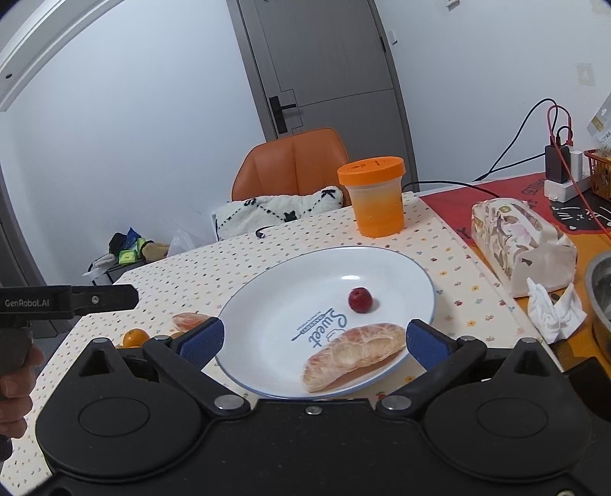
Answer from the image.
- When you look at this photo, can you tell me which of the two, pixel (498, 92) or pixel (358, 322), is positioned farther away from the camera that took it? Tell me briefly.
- It would be pixel (498, 92).
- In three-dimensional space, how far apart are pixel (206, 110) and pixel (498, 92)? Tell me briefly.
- 62.2 inches or so.
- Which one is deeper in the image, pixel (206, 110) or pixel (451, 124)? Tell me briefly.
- It's pixel (206, 110).
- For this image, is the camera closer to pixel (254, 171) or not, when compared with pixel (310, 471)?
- No.
